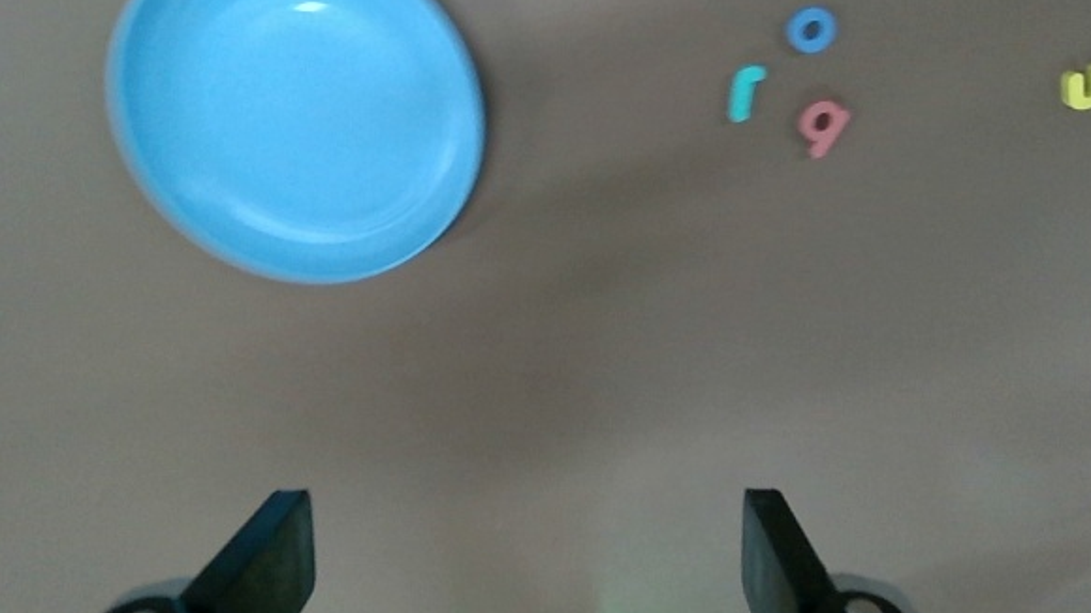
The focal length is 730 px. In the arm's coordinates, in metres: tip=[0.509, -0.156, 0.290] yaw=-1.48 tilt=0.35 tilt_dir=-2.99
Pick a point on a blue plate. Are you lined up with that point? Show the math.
Blue plate: pixel (296, 98)
Going straight down, the gripper lands at: (544, 123)
Error right in the image ≈ -0.141 m
Error up in the image ≈ 0.021 m
Image right, in the arm's axes = (cos(yaw), sin(yaw)) = (cos(-1.48), sin(-1.48)) = (0.091, -0.996)
Image up, in the arm's axes = (-sin(yaw), cos(yaw)) = (0.996, 0.091)
Move = error right × image right + error up × image up = -0.141 × (0.091, -0.996) + 0.021 × (0.996, 0.091) = (0.008, 0.142) m
New position = tip + move = (0.509, -0.156) + (0.008, 0.142) = (0.517, -0.014) m
Distance to move = √(0.008² + 0.142²) = 0.142 m
Lined up (within 0.02 m)? 0.142 ≥ 0.02, so no
